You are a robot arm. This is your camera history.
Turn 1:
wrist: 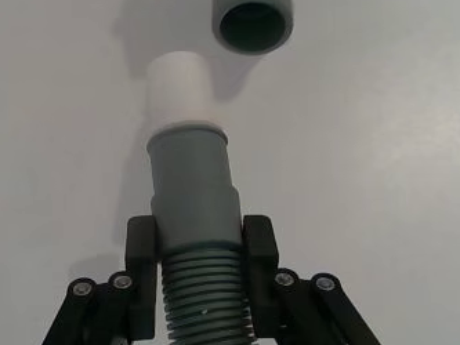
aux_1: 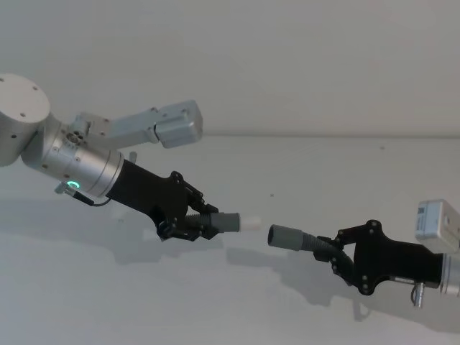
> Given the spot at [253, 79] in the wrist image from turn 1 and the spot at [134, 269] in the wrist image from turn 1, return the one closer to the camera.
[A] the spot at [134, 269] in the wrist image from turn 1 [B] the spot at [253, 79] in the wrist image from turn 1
[A]
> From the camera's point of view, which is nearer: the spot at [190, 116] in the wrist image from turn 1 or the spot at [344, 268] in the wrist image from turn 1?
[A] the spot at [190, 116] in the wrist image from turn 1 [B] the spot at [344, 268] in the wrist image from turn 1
[A]
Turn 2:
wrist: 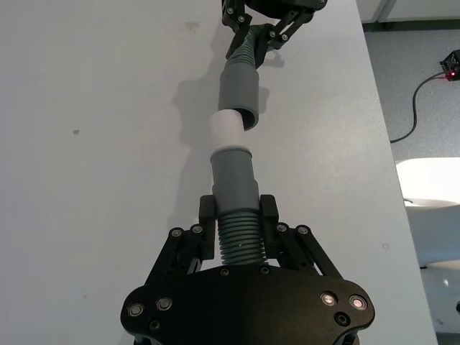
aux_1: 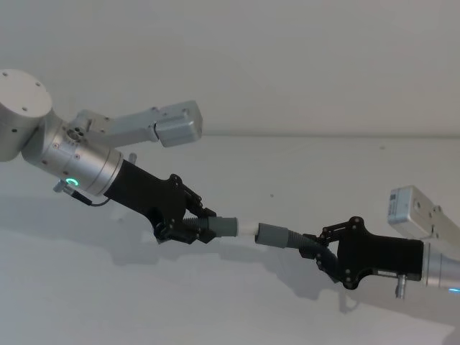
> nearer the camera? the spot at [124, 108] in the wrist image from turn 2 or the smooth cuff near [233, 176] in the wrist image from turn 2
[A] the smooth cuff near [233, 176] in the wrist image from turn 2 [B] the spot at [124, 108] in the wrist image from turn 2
[A]
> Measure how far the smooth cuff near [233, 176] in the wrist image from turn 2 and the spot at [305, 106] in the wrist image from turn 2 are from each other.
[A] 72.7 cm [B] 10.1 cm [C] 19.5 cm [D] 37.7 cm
[C]
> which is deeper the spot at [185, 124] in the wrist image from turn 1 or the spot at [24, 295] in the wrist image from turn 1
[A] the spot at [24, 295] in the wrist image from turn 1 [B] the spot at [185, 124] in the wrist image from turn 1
[A]
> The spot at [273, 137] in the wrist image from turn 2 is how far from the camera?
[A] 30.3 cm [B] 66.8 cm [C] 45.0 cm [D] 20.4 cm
[A]
